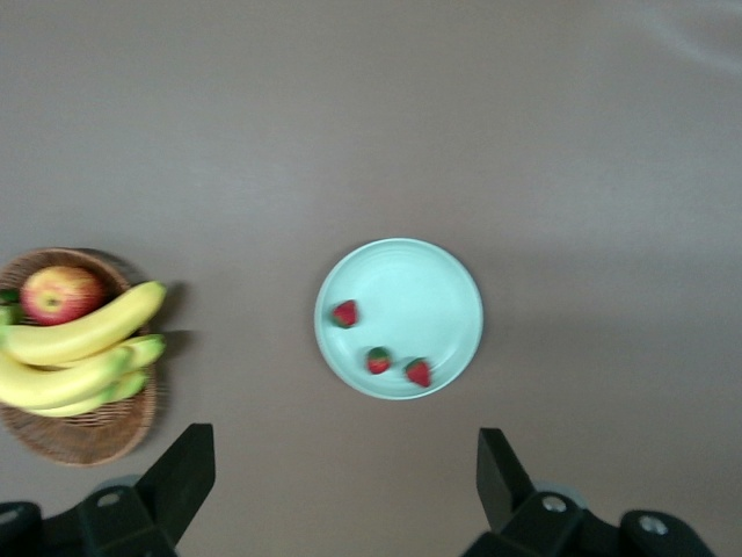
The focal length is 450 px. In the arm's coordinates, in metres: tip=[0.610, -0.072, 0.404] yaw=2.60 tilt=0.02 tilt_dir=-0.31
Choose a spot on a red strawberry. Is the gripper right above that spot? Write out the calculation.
Red strawberry: at (419, 368)
Where the gripper would land: (374, 303)
Error right in the picture ≈ 0.054 m
Error up in the picture ≈ -0.077 m
Picture right, in the arm's axes = (cos(yaw), sin(yaw)) = (cos(2.60), sin(2.60)) = (-0.857, 0.516)
Picture up, in the arm's axes = (-sin(yaw), cos(yaw)) = (-0.516, -0.857)
Move = error right * picture right + error up * picture up = 0.054 * (-0.857, 0.516) + (-0.077) * (-0.516, -0.857) = (-0.007, 0.094) m
Target = tip + move = (0.610, -0.072) + (-0.007, 0.094) = (0.603, 0.022) m
Distance to move = sqrt((-0.007)^2 + 0.094^2) = 0.094 m
Lined up (within 0.02 m)? 0.094 >= 0.02, so no
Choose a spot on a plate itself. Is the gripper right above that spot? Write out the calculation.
Plate itself: at (419, 301)
Where the gripper would land: (374, 303)
Error right in the picture ≈ 0.056 m
Error up in the picture ≈ 0.002 m
Picture right, in the arm's axes = (cos(yaw), sin(yaw)) = (cos(2.60), sin(2.60)) = (-0.857, 0.516)
Picture up, in the arm's axes = (-sin(yaw), cos(yaw)) = (-0.516, -0.857)
Move = error right * picture right + error up * picture up = 0.056 * (-0.857, 0.516) + 0.002 * (-0.516, -0.857) = (-0.049, 0.027) m
Target = tip + move = (0.610, -0.072) + (-0.049, 0.027) = (0.561, -0.045) m
Distance to move = sqrt((-0.049)^2 + 0.027^2) = 0.056 m
Lined up (within 0.02 m)? 0.056 >= 0.02, so no
